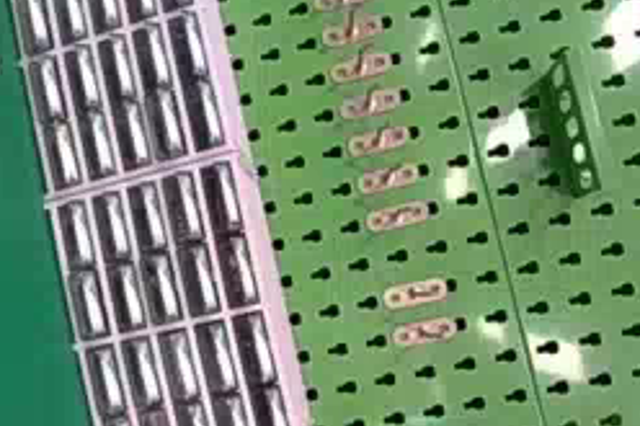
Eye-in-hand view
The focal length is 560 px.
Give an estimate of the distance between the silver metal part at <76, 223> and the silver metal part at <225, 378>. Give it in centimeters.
23.6
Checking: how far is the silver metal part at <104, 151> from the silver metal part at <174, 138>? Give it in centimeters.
8.1
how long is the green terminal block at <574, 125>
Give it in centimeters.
16.3
